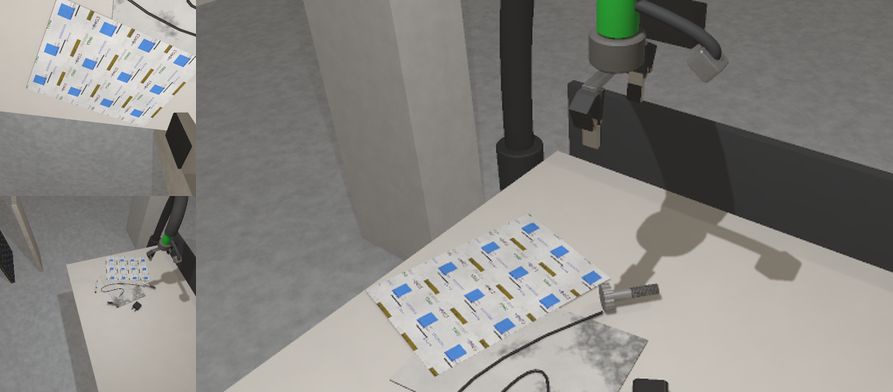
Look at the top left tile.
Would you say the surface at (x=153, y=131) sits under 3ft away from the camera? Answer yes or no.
no
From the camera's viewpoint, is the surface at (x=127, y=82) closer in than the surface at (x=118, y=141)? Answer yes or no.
yes
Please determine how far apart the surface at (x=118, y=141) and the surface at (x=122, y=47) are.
around 5.7ft
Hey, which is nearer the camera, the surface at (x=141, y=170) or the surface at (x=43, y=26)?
the surface at (x=43, y=26)
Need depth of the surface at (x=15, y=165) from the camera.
around 7.7ft
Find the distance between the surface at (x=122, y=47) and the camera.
around 1.4ft
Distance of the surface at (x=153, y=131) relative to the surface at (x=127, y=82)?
around 5.3ft
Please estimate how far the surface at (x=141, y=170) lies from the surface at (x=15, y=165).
around 4.3ft
